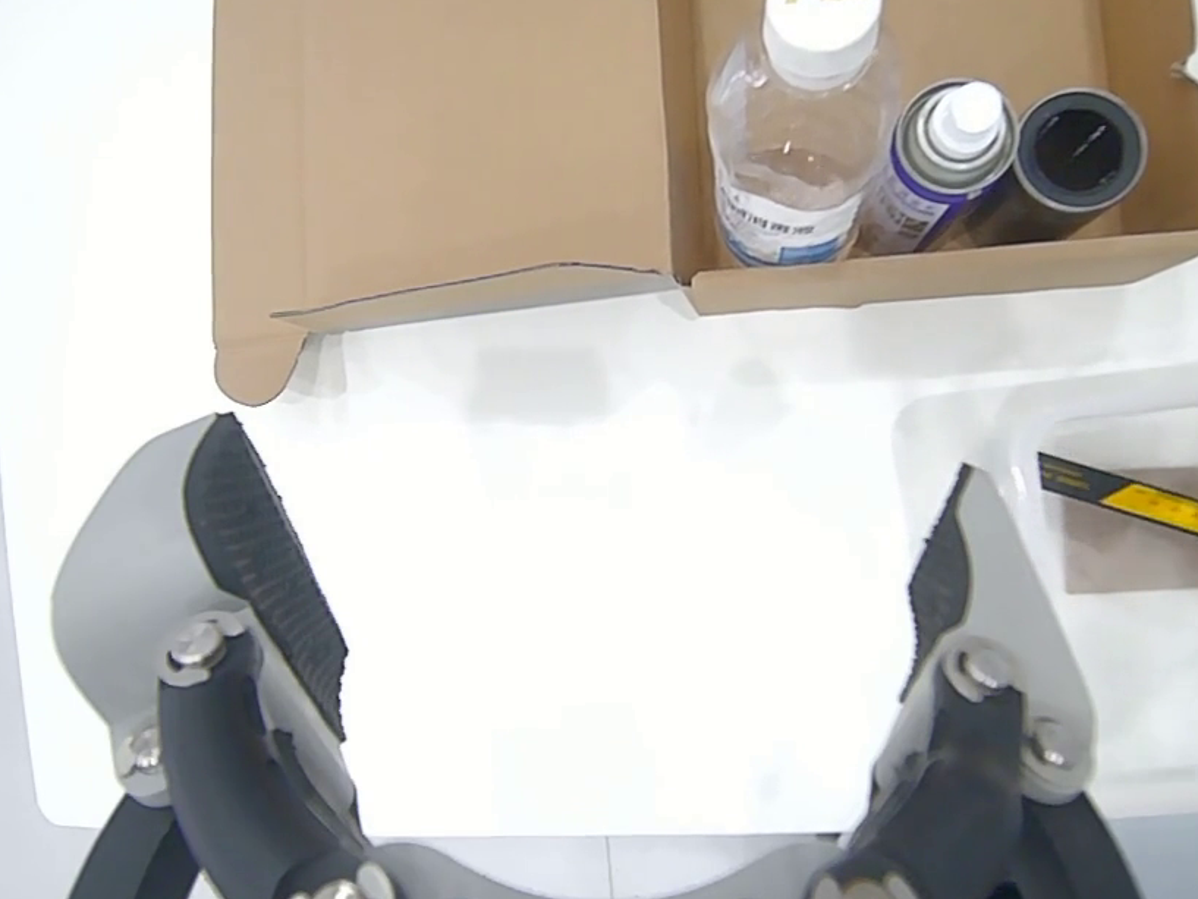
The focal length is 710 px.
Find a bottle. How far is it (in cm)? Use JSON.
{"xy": [804, 104], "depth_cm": 20.5}
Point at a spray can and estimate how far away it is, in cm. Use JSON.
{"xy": [947, 163], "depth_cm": 25.1}
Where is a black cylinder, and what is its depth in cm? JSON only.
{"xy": [1075, 154], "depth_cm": 28.4}
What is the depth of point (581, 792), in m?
0.377
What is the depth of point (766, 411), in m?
0.361
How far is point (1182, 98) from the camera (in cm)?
27.6
